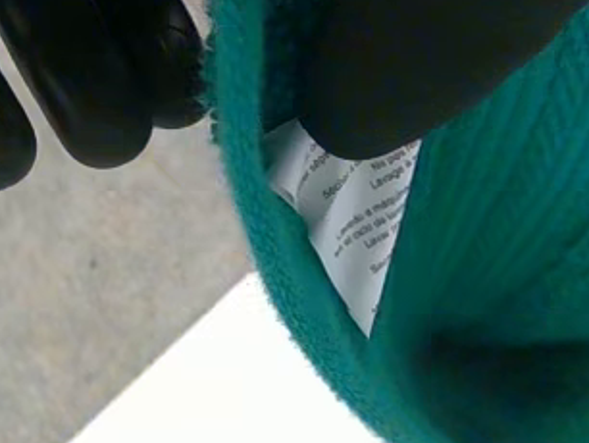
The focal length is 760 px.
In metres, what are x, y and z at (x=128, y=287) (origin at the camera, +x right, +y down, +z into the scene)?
(-0.144, 0.058, 0.648)

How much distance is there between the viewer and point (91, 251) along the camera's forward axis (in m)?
0.633

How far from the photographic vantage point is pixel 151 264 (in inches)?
25.71

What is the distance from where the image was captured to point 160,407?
1.856 feet

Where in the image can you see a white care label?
(349,220)

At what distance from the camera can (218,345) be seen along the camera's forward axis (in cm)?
58.8

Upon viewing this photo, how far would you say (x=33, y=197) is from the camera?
611 mm

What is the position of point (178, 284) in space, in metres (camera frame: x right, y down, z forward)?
(-0.103, 0.055, 0.663)

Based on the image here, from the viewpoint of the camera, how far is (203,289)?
26.44 inches

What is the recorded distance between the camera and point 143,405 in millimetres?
594

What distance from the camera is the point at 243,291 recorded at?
2.131ft
